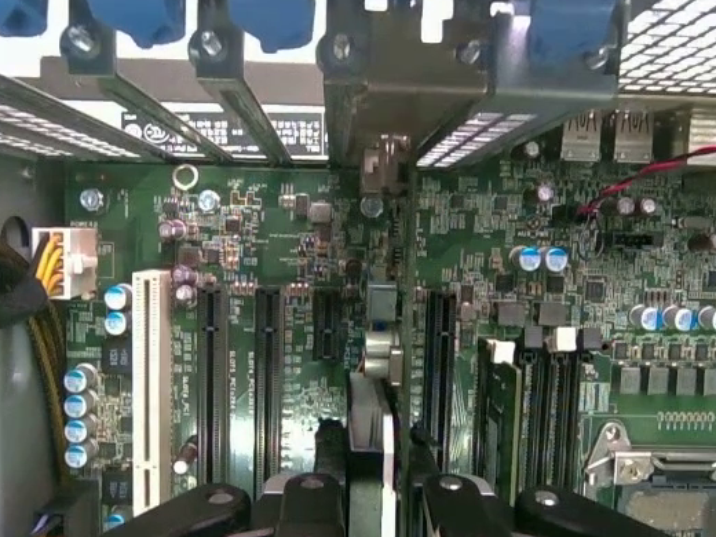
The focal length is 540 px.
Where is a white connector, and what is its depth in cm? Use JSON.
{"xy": [150, 284], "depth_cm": 18.3}
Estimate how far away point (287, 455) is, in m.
0.199
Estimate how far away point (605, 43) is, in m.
0.084
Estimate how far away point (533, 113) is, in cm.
9.8
